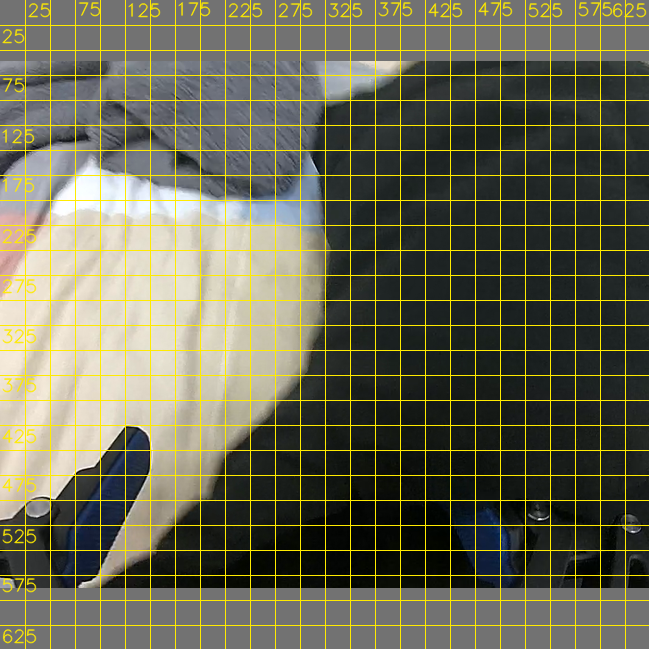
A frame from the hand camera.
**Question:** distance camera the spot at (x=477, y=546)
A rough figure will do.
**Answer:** 73 millimetres.

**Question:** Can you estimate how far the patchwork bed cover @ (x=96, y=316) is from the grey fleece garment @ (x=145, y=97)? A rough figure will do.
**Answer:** About 164 millimetres apart.

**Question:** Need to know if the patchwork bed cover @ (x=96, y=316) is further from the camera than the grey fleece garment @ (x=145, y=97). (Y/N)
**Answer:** N

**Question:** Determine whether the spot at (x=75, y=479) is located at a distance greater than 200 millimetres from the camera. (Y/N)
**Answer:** N

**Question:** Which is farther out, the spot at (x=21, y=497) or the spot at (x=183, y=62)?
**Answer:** The spot at (x=183, y=62) is further away.

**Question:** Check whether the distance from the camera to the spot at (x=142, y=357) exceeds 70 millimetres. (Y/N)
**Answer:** Y

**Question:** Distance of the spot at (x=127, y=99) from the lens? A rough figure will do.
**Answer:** Roughly 213 millimetres.

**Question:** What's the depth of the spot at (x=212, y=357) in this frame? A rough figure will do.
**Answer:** 170 millimetres.

